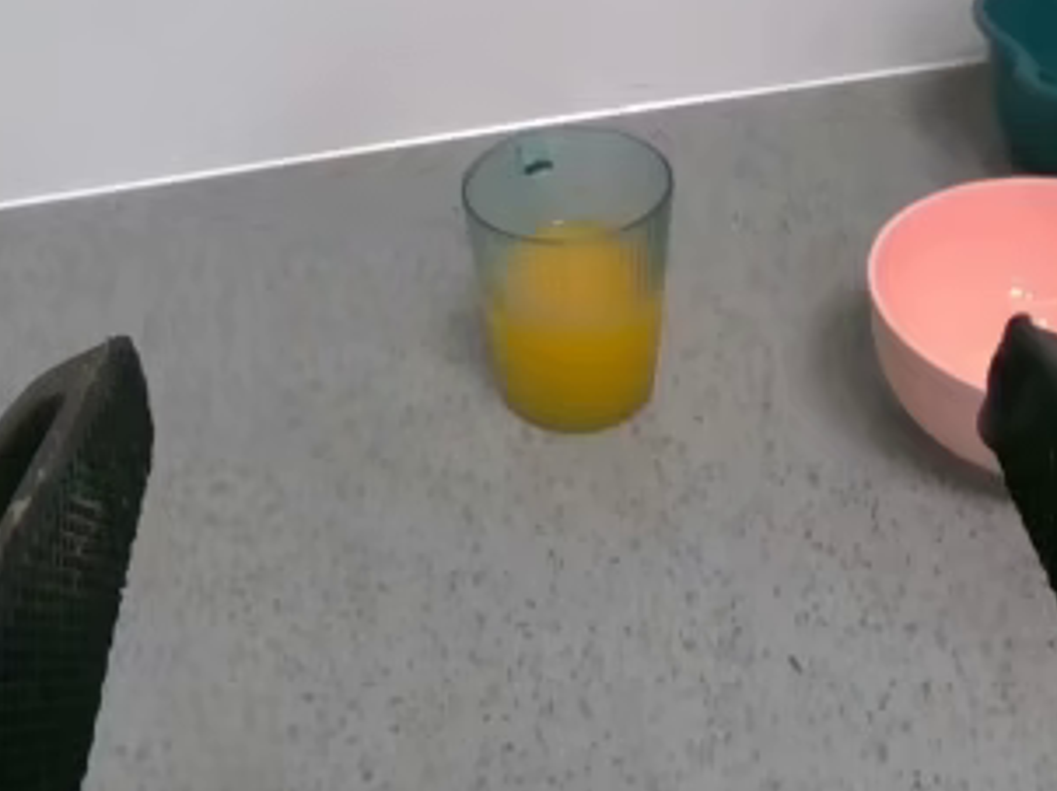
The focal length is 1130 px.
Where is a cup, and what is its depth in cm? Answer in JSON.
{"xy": [568, 278], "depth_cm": 43.6}
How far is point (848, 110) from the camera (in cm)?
66.7
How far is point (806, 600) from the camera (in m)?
0.424
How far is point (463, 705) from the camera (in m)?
0.406
